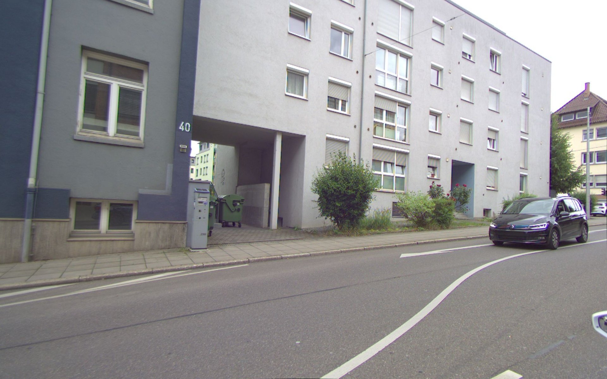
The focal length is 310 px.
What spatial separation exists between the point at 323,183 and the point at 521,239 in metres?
7.47

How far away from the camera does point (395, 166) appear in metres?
17.8

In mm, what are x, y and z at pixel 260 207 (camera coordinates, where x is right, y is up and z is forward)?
(-2163, -711, 14795)

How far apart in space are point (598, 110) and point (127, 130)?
174 ft

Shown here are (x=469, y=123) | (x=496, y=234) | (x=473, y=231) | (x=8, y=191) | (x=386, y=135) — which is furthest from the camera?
(x=469, y=123)

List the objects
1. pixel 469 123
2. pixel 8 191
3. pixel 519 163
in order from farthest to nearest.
1. pixel 519 163
2. pixel 469 123
3. pixel 8 191

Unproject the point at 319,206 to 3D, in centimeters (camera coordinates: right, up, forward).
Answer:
(54, -57, 1279)

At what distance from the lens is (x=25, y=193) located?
7.31 m

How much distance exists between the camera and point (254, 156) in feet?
61.7

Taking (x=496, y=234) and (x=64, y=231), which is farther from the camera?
(x=496, y=234)

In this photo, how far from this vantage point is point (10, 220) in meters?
7.22

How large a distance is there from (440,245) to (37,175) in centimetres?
1151

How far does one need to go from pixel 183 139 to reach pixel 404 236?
27.9ft

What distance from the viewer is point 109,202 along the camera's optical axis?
8.62 meters

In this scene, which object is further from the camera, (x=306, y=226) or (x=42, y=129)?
(x=306, y=226)

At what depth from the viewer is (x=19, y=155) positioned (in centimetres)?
736

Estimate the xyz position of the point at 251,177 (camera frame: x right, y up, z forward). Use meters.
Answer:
(-3.27, 0.86, 18.67)

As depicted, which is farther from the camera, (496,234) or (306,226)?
(306,226)

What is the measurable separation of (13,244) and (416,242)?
1136 cm

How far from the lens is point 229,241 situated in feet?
32.6

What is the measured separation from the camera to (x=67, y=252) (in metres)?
7.76

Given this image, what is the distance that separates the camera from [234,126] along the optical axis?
14.5 m

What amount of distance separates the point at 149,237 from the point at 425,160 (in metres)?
15.6
